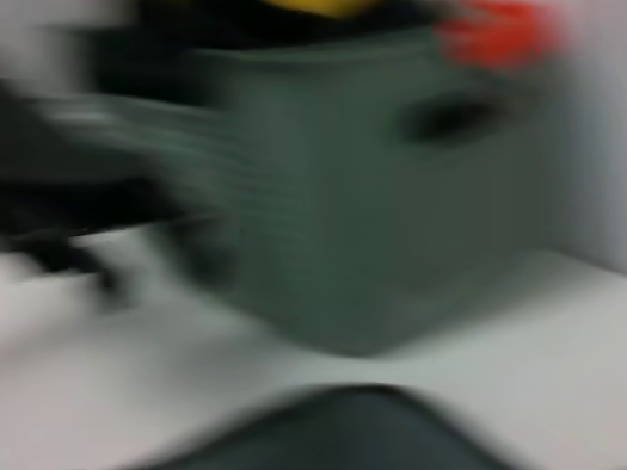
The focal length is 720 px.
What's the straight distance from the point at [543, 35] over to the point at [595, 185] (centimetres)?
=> 12.8
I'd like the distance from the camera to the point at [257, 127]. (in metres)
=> 0.434
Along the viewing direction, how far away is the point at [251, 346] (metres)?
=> 0.524
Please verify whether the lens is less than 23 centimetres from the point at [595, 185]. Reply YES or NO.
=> NO
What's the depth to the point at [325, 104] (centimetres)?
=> 42.2
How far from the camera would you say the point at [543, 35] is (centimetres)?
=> 51.5
